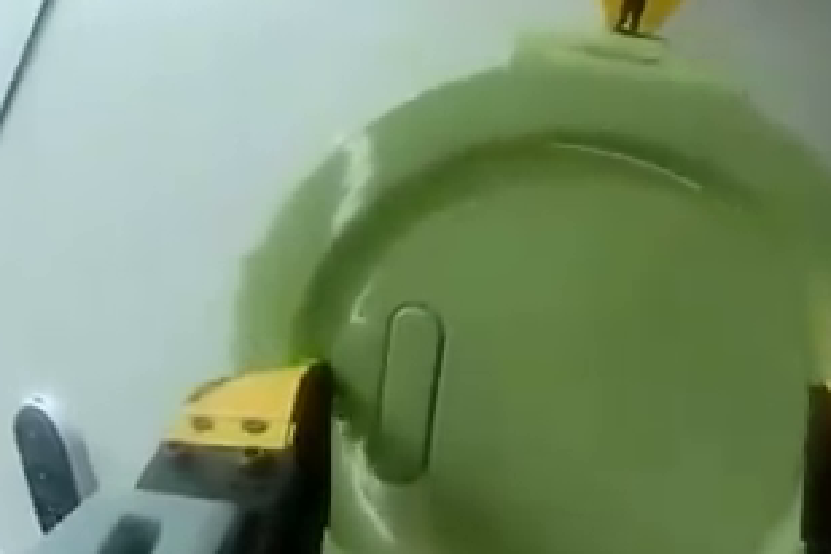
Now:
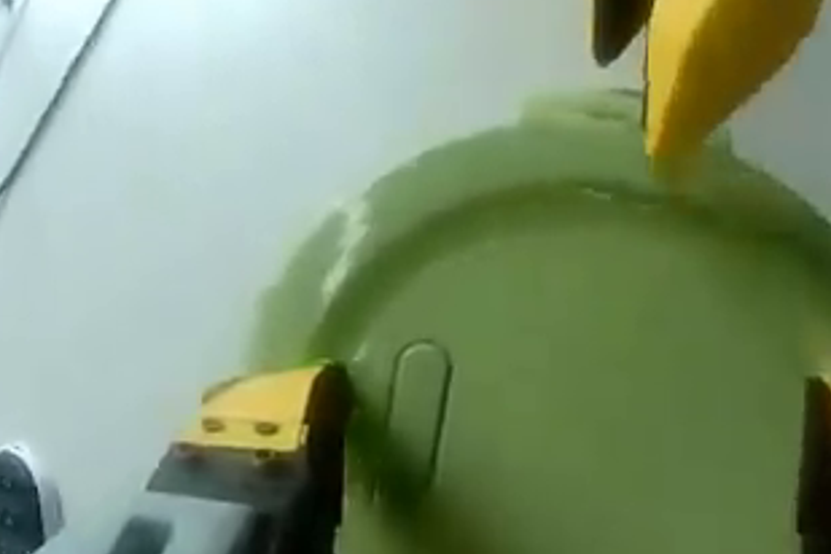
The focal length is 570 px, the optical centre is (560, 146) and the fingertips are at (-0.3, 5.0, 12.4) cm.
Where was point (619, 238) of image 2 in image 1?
[618, 190]
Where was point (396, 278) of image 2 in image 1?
[389, 235]
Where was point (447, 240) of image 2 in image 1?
[444, 191]
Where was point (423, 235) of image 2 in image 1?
[419, 186]
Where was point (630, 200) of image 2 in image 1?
[628, 153]
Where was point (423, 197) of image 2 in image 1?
[417, 146]
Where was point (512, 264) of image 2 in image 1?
[507, 218]
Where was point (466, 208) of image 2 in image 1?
[460, 159]
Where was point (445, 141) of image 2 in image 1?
[439, 82]
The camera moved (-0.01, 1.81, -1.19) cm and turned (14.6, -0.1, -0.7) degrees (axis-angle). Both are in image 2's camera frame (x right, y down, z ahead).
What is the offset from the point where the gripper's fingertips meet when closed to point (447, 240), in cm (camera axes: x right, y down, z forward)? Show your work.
Same point in image 1: (444, 191)
Lens distortion: small
With the camera's turn undone = (444, 191) rotated by (-14.6, 0.1, 0.7) degrees = (437, 342)
Parallax in y = 342 - 240 = 102 px
Pixels from centre = 342 - 146 = 196 px
Depth = (focal length × move down - pixels from centre × move ahead) / parallax = (570 × 1.81 - 196 × (-1.19)) / 102 = (1031.7 - (-233.24)) / 102 = 1264.94 / 102 = 12.4 cm
Right of the camera = (x - centre x) × depth / focal length = (447 - 560) × 12.4 / 570 = -2.5 cm
Down from the camera = (y - centre y) × depth / focal length = (240 - 146) × 12.4 / 570 = 2.0 cm
Offset = (right, down, depth) - fingertips = (-2.5, 2.0, 12.4) - (-0.3, 5.0, 12.4) = (-2.2, -3.0, 0.0) cm
Between the fingers? no
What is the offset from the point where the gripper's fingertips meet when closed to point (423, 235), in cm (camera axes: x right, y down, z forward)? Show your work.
Same point in image 1: (419, 186)
Lens distortion: small
With the camera's turn undone = (419, 186) rotated by (-14.6, 0.1, 0.7) degrees = (411, 336)
Parallax in y = 336 - 235 = 101 px
Pixels from centre = 336 - 146 = 190 px
Depth = (focal length × move down - pixels from centre × move ahead) / parallax = (570 × 1.81 - 190 × (-1.19)) / 101 = (1031.7 - (-226.1)) / 101 = 1257.8 / 101 = 12.5 cm
Right of the camera = (x - centre x) × depth / focal length = (423 - 560) × 12.5 / 570 = -3.0 cm
Down from the camera = (y - centre y) × depth / focal length = (235 - 146) × 12.5 / 570 = 2.0 cm
Offset = (right, down, depth) - fingertips = (-3.0, 2.0, 12.5) - (-0.3, 5.0, 12.4) = (-2.7, -3.0, 0.1) cm
Between the fingers? no
